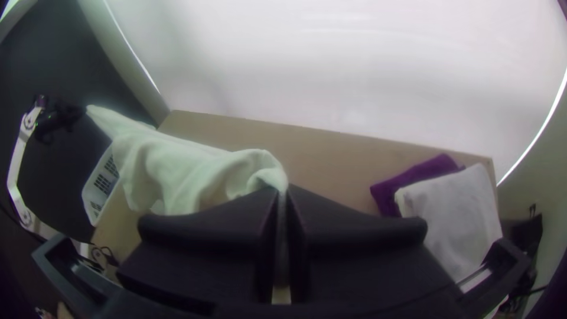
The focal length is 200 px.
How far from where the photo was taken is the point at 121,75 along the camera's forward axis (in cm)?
113.3

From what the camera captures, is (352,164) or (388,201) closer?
(388,201)

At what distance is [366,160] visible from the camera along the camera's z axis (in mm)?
448

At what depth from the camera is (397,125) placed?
578 mm

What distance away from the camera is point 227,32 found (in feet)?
1.833

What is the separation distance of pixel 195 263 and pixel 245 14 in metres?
0.589

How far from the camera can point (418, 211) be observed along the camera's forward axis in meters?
0.234

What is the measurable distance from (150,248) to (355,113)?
645 millimetres

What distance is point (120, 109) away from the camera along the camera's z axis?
1.292m

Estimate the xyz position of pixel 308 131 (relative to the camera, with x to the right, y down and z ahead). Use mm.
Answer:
(65, -11, 548)

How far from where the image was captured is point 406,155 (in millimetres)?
422

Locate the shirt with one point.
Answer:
(177, 172)

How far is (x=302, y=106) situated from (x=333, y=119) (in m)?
0.118

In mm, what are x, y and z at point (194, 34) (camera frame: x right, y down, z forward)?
(-317, -358, 606)

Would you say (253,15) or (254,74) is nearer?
(253,15)

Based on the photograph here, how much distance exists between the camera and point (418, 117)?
1.702 ft

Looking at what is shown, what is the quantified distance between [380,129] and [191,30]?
73.7 centimetres

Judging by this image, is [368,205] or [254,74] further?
[254,74]
